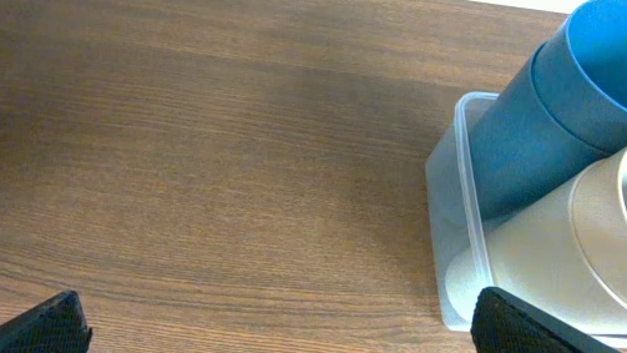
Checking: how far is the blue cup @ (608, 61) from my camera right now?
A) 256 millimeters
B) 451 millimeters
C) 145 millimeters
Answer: A
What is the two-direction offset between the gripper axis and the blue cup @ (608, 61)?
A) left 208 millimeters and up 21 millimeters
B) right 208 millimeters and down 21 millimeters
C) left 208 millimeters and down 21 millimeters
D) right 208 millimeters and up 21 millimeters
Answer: D
